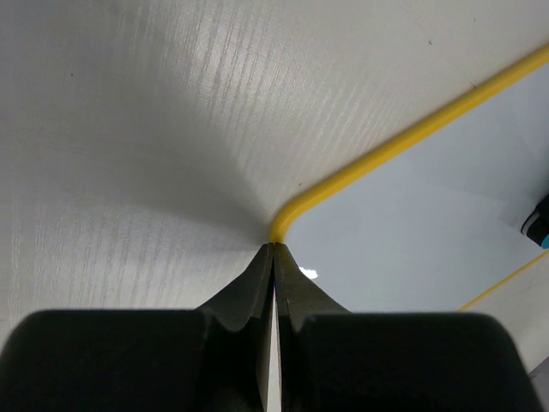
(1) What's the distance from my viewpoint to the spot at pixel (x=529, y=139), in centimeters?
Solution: around 18.3 centimeters
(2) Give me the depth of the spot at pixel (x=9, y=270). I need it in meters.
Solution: around 0.112 meters
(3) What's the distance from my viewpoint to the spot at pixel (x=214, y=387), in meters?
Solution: around 0.037 meters
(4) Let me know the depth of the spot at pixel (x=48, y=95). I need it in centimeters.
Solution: around 8.8 centimeters
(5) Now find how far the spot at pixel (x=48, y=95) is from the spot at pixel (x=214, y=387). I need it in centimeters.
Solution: around 9.0 centimeters
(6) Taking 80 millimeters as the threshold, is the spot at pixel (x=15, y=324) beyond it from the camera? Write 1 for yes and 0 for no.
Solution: 1
